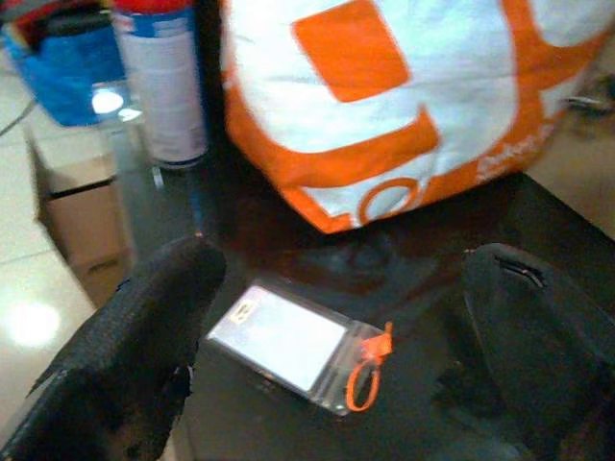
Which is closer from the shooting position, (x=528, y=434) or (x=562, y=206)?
(x=528, y=434)

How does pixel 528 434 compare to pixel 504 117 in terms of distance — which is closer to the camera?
pixel 528 434

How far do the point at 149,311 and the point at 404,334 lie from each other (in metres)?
0.224

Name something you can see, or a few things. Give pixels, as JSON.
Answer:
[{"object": "clear card holder", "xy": [289, 347]}]

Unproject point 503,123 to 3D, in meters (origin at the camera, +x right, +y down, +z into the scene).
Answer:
(0.150, -0.084, 0.298)

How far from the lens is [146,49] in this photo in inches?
11.10

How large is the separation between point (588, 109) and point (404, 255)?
0.703 feet

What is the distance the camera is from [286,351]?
240mm

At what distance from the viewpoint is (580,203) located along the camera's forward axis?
0.370 meters

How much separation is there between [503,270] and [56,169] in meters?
0.967

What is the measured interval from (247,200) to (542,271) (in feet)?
0.913

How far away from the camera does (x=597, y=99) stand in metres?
0.330

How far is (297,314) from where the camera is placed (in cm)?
25.8

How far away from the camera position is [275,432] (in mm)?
220

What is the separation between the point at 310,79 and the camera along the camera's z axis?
9.22 inches

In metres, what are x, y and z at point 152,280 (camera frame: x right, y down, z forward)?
(-0.029, 0.009, 0.072)

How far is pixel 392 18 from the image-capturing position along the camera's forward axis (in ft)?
0.700

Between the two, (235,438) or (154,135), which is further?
(154,135)
